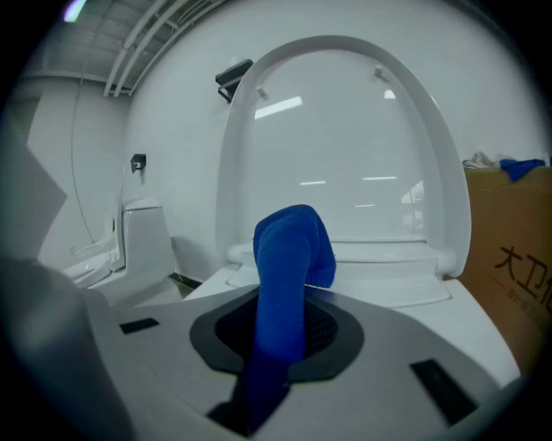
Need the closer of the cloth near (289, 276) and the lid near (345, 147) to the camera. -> the cloth
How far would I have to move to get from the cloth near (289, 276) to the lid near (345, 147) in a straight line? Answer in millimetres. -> ~211 millimetres
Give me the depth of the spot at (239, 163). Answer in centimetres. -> ~24.2 centimetres
